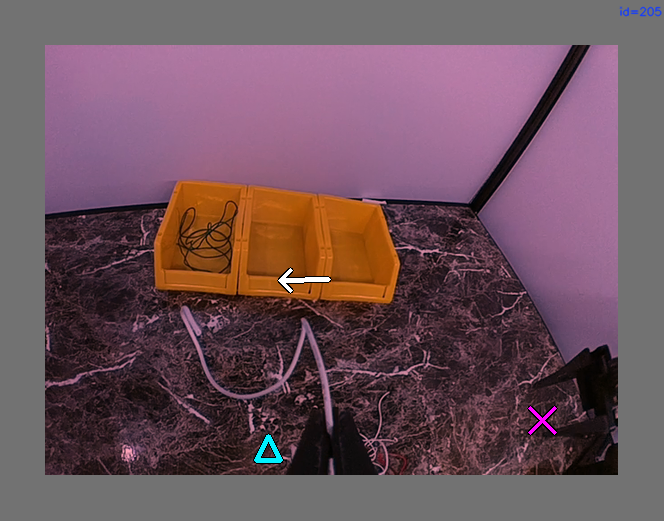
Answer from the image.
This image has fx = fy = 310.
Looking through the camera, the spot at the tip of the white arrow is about 17 inches away.
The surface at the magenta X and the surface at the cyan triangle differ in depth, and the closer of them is the surface at the cyan triangle.
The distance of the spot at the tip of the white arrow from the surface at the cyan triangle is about 9 inches.
